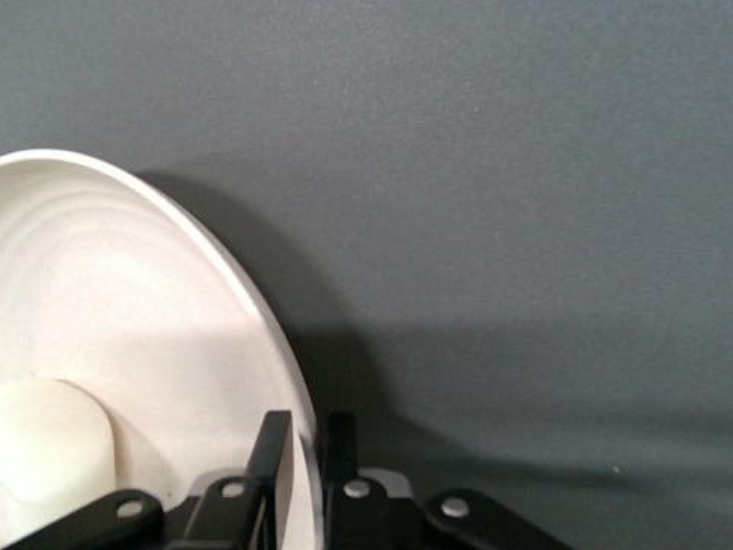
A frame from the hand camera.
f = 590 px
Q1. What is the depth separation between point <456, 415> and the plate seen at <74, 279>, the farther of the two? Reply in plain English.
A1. The depth of the plate seen at <74, 279> exceeds that of point <456, 415> by 1.7 inches.

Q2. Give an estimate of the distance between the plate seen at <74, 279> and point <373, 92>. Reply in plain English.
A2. The actual distance between the plate seen at <74, 279> and point <373, 92> is close to 5.0 inches.

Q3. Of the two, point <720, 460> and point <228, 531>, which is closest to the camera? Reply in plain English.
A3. Between point <720, 460> and point <228, 531>, the one more in the foreground is point <228, 531>.

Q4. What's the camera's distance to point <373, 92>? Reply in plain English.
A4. The distance from the camera to point <373, 92> comes out to 6.0 inches.

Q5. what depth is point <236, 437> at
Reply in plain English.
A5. Along the camera's viewing axis, point <236, 437> is 7.4 inches out.

